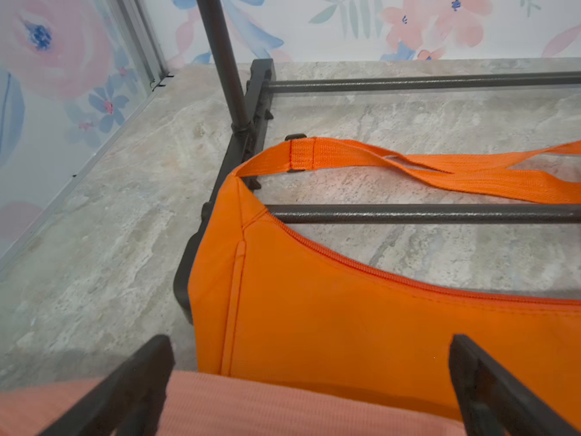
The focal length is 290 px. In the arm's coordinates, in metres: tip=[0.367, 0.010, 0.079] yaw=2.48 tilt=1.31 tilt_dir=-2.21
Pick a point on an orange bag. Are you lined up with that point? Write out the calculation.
Orange bag: pixel (304, 319)
Going straight down, the gripper lands at: (318, 393)
Gap right in the picture ≈ -0.006 m
Gap up in the picture ≈ 0.029 m
Picture right, in the arm's axes = (cos(yaw), sin(yaw)) = (cos(2.48), sin(2.48)) = (-0.789, 0.614)
Picture up, in the arm's axes = (-sin(yaw), cos(yaw)) = (-0.614, -0.789)
Move = gap right * picture right + gap up * picture up = -0.006 * (-0.789, 0.614) + 0.029 * (-0.614, -0.789) = (-0.013, -0.027) m
New position = tip + move = (0.367, 0.010) + (-0.013, -0.027) = (0.354, -0.017) m
Length of the move = sqrt((-0.013)^2 + (-0.027)^2) = 0.030 m
Lined up (within 0.02 m)? 0.030 >= 0.02, so no
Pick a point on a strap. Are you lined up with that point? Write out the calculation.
Strap: pixel (466, 173)
Going straight down, the gripper lands at: (318, 393)
Gap right in the picture ≈ 0.119 m
Gap up in the picture ≈ 0.140 m
Picture right, in the arm's axes = (cos(yaw), sin(yaw)) = (cos(2.48), sin(2.48)) = (-0.789, 0.614)
Picture up, in the arm's axes = (-sin(yaw), cos(yaw)) = (-0.614, -0.789)
Move = gap right * picture right + gap up * picture up = 0.119 * (-0.789, 0.614) + 0.140 * (-0.614, -0.789) = (-0.180, -0.037) m
New position = tip + move = (0.367, 0.010) + (-0.180, -0.037) = (0.187, -0.027) m
Length of the move = sqrt((-0.180)^2 + (-0.037)^2) = 0.184 m
Lined up (within 0.02 m)? 0.184 >= 0.02, so no
